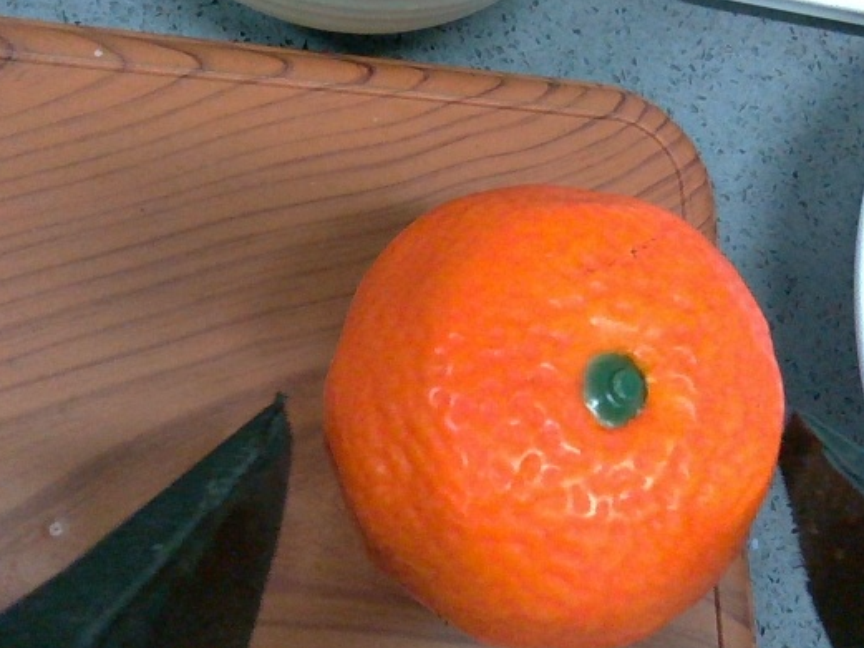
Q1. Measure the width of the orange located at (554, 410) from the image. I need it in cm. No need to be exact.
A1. around 6 centimeters

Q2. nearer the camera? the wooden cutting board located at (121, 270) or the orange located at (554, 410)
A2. the orange

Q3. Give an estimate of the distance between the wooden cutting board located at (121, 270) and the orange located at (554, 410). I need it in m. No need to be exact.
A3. around 0.10 meters

